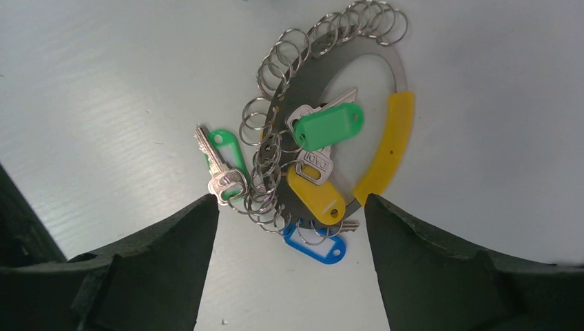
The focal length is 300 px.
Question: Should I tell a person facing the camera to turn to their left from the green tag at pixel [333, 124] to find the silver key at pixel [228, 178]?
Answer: no

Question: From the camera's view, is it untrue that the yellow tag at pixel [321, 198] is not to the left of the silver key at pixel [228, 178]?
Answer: no

